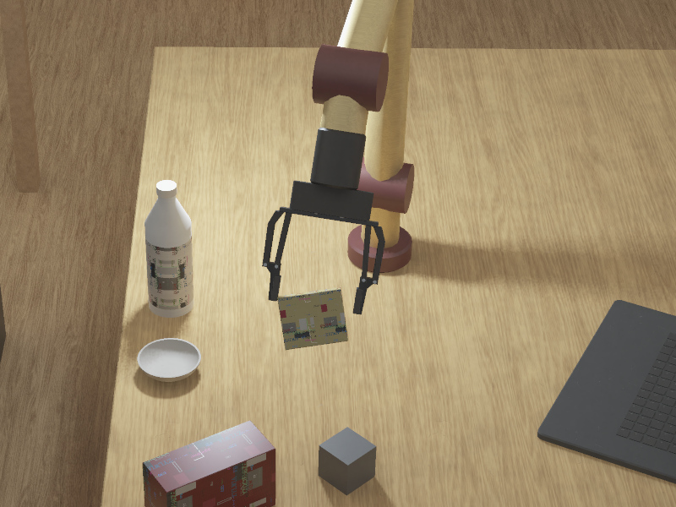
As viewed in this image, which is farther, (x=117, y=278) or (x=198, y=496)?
(x=117, y=278)

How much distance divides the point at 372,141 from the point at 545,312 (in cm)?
37.7

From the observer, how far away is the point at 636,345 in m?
2.463

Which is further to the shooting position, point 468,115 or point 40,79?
point 40,79

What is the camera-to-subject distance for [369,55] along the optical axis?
84.01 inches

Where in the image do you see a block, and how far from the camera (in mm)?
(346,460), 2173 mm

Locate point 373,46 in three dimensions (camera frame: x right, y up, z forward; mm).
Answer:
(47, 273, 2170)

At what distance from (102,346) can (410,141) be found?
1009 mm

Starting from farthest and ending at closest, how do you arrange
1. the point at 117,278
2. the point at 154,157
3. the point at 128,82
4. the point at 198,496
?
the point at 128,82 > the point at 117,278 > the point at 154,157 > the point at 198,496

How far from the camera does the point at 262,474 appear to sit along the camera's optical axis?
2132mm

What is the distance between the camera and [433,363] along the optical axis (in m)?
2.433

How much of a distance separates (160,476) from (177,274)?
466mm

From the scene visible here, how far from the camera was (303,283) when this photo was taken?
2590 millimetres

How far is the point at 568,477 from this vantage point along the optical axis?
2.238m

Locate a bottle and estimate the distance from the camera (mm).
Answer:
(169,254), 2441 mm

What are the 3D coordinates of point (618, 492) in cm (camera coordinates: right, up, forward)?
(37.8, -32.2, 221.6)

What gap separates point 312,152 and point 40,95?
1791 mm

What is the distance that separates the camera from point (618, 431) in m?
2.299

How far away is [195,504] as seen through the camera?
2090 mm
